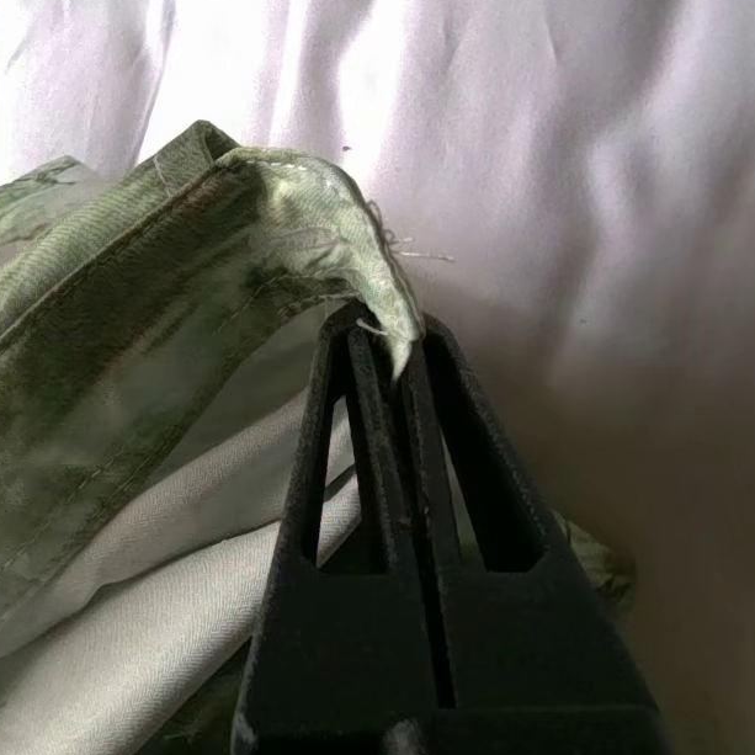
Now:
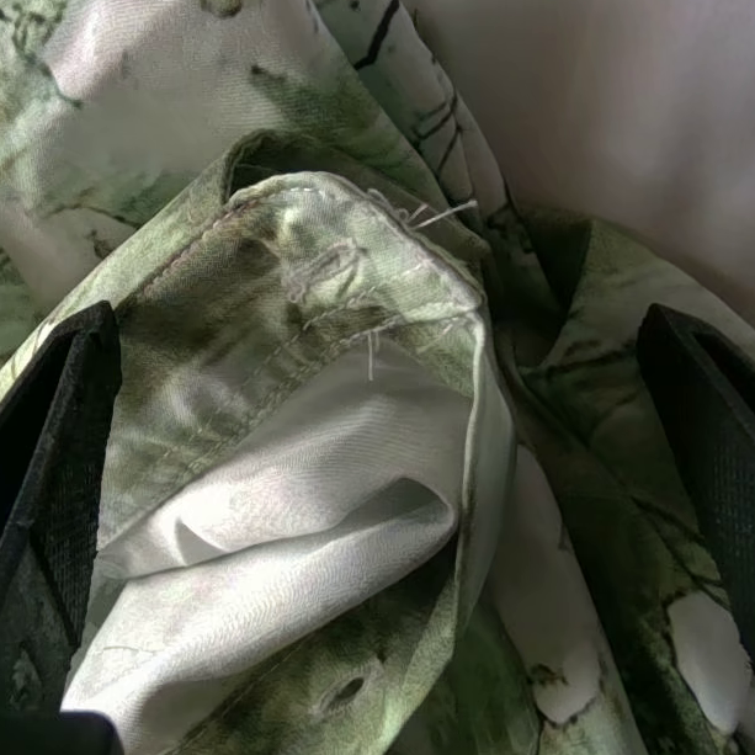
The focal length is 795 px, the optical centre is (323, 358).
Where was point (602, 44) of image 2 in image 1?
[449, 291]
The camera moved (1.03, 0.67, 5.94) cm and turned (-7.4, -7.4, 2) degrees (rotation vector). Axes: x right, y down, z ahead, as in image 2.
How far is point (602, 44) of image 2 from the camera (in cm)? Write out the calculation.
Same point in image 1: (449, 291)
Lens distortion: small
Corrected for the turn = (449, 291) rotated by (7.4, 7.4, -2) degrees = (556, 176)
Shift in y = 176 − 44 = 132 px
Pixels from centre = 176 − 358 = -182 px
Depth = (focal length × move down − pixels from centre × move ahead) ÷ shift = (795 × 0.67 − (-182) × 5.94) ÷ 132 = (532.65 − (-1081.08)) ÷ 132 = 1613.73 ÷ 132 = 12.2 cm
